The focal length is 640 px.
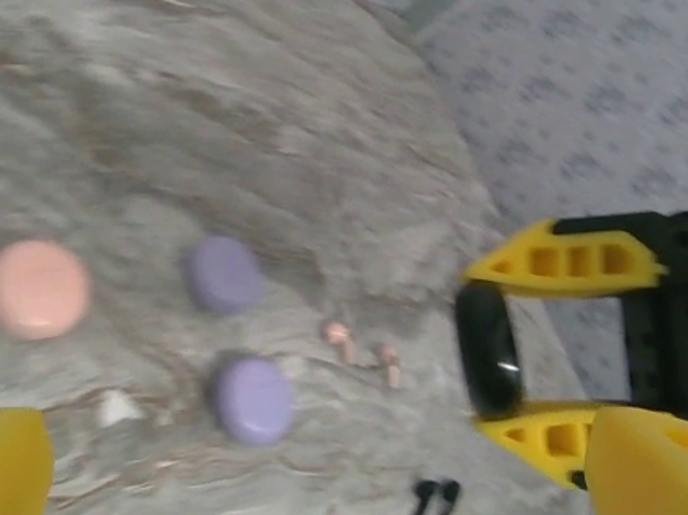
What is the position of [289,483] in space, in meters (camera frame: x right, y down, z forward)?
(-0.032, 0.132, 0.381)

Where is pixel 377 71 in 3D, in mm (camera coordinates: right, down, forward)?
(38, -215, 723)

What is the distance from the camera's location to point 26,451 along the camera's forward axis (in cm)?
9.0

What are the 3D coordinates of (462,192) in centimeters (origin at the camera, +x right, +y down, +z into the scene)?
(13.9, -7.7, 75.0)

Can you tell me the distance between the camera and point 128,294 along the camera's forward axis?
0.349 m

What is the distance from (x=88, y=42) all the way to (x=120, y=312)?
0.624 feet

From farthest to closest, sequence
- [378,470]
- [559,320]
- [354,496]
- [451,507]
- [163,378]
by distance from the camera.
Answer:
1. [559,320]
2. [451,507]
3. [378,470]
4. [354,496]
5. [163,378]

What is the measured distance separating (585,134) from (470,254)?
0.252 meters

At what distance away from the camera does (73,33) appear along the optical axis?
1.301ft

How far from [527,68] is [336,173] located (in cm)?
41.4

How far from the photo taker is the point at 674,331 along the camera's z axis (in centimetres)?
24.7

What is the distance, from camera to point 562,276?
229 millimetres

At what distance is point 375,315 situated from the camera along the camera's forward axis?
51.7cm

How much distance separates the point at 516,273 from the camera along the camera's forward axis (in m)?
0.233

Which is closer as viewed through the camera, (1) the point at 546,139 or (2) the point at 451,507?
(2) the point at 451,507

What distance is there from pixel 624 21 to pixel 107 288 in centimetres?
70.4

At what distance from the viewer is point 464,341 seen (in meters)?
0.218

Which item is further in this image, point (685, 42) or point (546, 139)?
point (546, 139)

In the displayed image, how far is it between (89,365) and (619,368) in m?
0.677

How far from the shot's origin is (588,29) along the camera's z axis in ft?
2.599

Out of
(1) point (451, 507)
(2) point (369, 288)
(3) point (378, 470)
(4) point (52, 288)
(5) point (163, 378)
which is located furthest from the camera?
(2) point (369, 288)

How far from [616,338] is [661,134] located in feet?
0.824

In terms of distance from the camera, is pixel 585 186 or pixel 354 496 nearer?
pixel 354 496
